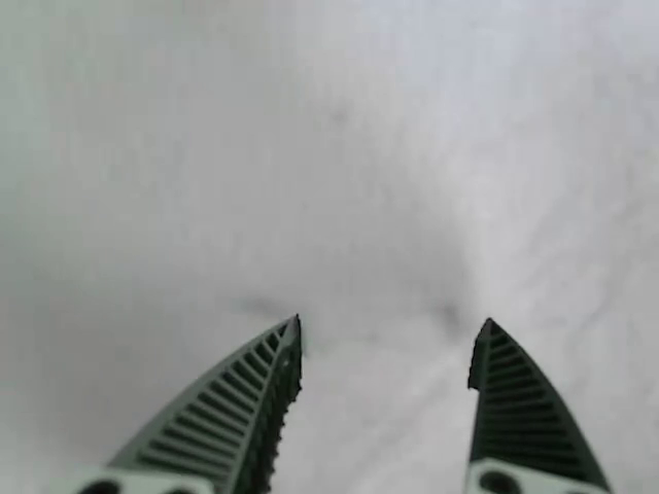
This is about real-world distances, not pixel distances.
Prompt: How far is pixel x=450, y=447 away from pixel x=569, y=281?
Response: 5.7 cm

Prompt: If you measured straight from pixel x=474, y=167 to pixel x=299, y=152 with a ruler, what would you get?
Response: 4.7 cm

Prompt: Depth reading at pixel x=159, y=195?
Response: 12.7 cm

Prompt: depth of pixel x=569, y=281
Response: 12.7 cm

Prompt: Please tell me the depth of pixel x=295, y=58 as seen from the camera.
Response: 12.2 cm

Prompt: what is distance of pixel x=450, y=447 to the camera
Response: 13.2 cm

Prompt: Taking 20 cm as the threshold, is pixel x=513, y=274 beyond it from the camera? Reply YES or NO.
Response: NO

